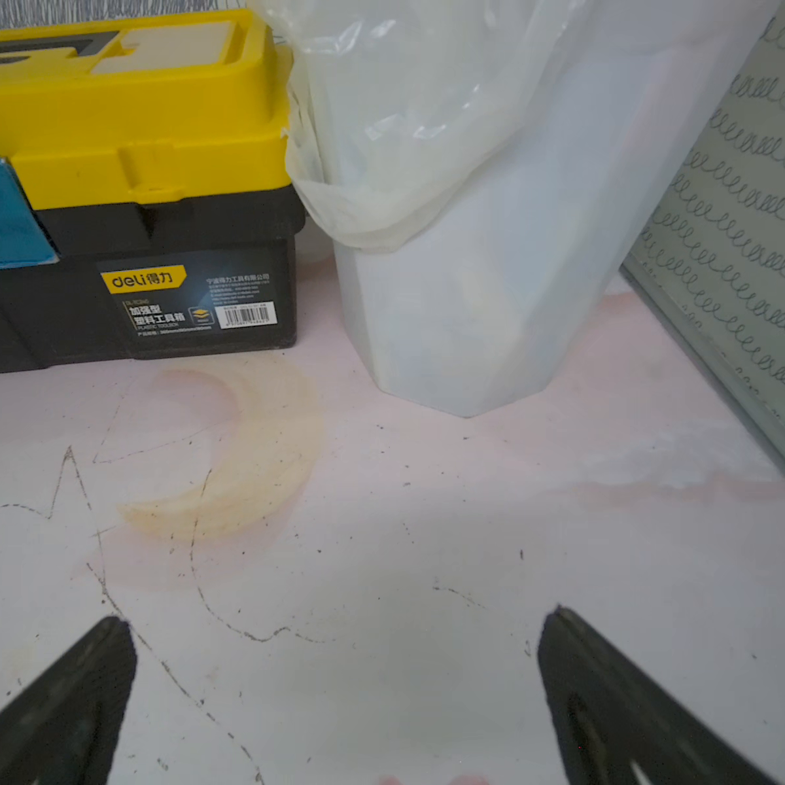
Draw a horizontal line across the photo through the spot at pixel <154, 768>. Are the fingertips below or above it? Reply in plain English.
The fingertips appear above the spot at pixel <154, 768> in the photo.

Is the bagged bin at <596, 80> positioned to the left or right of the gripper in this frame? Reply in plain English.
Confirmed: right.

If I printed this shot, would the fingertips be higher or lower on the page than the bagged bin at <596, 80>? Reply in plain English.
In the shot, the fingertips appear lower than the bagged bin at <596, 80>.

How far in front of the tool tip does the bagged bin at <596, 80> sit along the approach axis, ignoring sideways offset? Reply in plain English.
About 10.9 cm.

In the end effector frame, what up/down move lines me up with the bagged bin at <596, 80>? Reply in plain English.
Around 10.7 cm up, I think.

